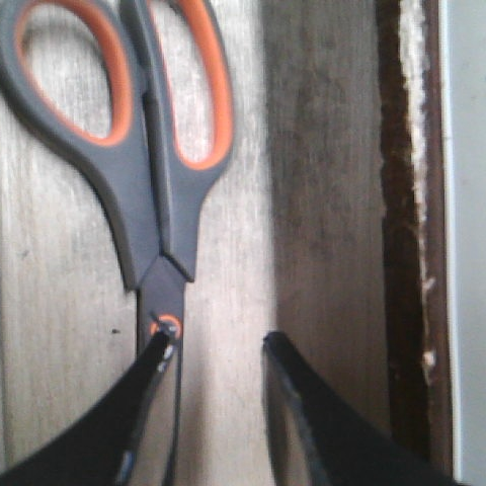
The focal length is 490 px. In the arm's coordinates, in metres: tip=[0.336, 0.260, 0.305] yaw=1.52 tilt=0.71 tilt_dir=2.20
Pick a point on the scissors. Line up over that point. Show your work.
Scissors: at (150, 187)
Where the gripper would land: (128, 336)
Gap right in the picture ≈ 0.005 m
Gap up in the picture ≈ 0.051 m
Picture right, in the arm's axes = (cos(yaw), sin(yaw)) = (cos(1.52), sin(1.52)) = (0.051, 0.999)
Picture up, in the arm's axes = (-sin(yaw), cos(yaw)) = (-0.999, 0.051)
Move = gap right × picture right + gap up × picture up = 0.005 × (0.051, 0.999) + 0.051 × (-0.999, 0.051) = (-0.051, 0.008) m
New position = tip + move = (0.336, 0.260) + (-0.051, 0.008) = (0.285, 0.268) m
Distance to move = √((-0.051)² + 0.008²) = 0.052 m
Lined up already (within 0.02 m)? 0.052 ≥ 0.02, so no
